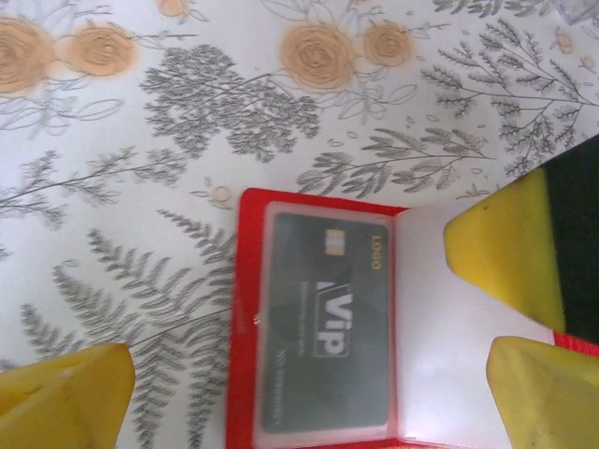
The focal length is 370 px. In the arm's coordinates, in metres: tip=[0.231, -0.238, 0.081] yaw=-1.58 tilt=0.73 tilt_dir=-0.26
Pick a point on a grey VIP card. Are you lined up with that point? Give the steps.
Grey VIP card: at (324, 327)
Going straight down, the gripper lands at: (280, 345)
Error right in the picture ≈ 0.018 m
Error up in the picture ≈ 0.006 m
Picture right, in the arm's axes = (cos(yaw), sin(yaw)) = (cos(-1.58), sin(-1.58)) = (-0.009, -1.000)
Picture up, in the arm's axes = (-sin(yaw), cos(yaw)) = (1.000, -0.009)
Move = error right · picture right + error up · picture up = 0.018 · (-0.009, -1.000) + 0.006 · (1.000, -0.009) = (0.006, -0.018) m
Target = tip + move = (0.231, -0.238) + (0.006, -0.018) = (0.237, -0.256) m
Length of the move = √(0.006² + (-0.018)²) = 0.019 m
Lined up (within 0.02 m)? 0.019 < 0.02, so yes
